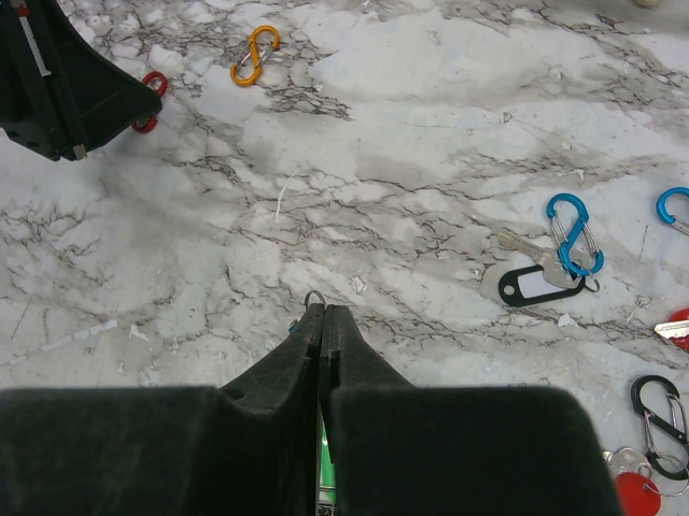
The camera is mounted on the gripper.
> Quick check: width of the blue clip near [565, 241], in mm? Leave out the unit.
20
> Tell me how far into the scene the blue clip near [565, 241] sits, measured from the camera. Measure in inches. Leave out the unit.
9.5
